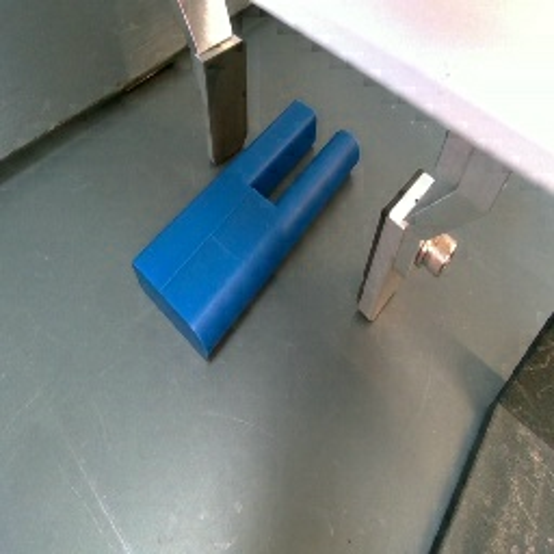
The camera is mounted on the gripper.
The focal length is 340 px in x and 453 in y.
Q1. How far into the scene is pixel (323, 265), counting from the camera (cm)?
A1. approx. 14.2 cm

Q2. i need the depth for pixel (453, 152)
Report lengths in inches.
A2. approx. 3.5 in

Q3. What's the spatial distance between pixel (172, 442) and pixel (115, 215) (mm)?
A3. approx. 85 mm

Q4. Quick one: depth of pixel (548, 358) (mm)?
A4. approx. 102 mm

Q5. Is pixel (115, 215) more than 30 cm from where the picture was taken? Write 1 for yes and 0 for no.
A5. 0

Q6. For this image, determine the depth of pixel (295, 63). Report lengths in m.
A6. approx. 0.210 m

